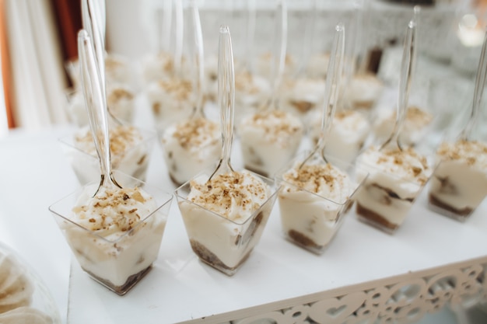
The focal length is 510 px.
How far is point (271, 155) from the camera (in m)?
0.375
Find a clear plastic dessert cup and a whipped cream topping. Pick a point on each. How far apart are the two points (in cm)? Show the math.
Clear plastic dessert cup: at (114, 235), depth ≈ 26.3 cm
Whipped cream topping: at (230, 194), depth ≈ 28.5 cm
Difference in the image plane ≈ 6.3 cm
Depth difference = 28.5 - 26.3 = 2.2 cm
Total distance = √(difference in the image plane² + depth difference²) = √(6.3² + 2.2²) = 6.7 cm
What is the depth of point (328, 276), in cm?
30.3
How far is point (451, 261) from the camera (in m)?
0.320
